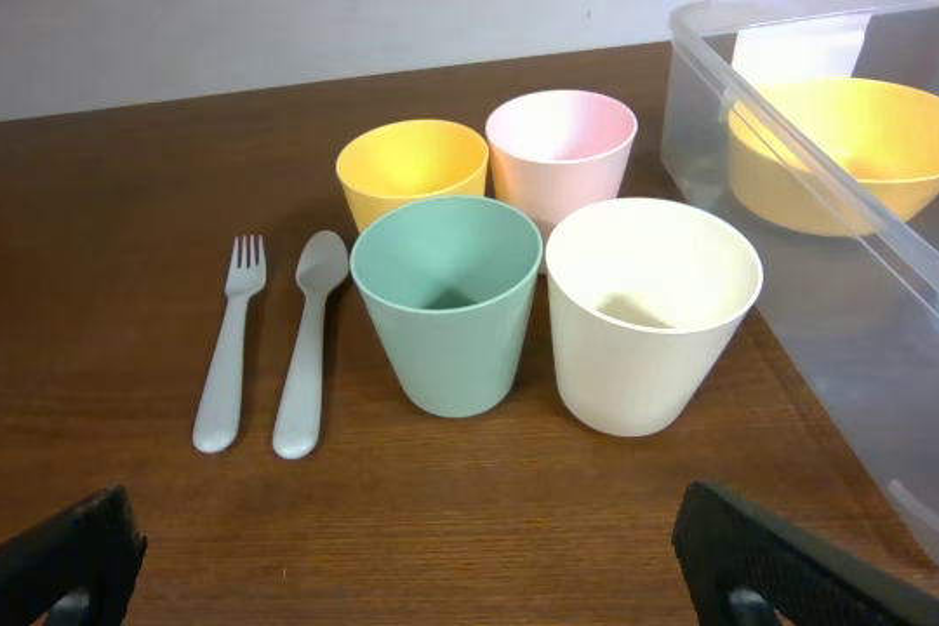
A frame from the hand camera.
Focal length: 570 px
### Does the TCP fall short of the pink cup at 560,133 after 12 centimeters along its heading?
Yep

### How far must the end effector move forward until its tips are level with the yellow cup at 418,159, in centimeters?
25.5

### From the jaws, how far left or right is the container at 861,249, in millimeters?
164 right

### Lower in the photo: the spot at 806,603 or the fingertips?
The spot at 806,603

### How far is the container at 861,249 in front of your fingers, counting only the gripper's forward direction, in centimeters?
12.4

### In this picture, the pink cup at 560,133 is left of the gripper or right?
right

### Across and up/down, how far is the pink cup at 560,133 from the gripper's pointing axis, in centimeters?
8.4 right, then 2.4 up

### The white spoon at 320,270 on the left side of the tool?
Yep

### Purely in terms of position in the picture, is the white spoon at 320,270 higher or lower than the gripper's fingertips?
Higher

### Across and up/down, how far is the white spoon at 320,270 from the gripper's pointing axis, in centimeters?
5.8 left, then 5.8 down

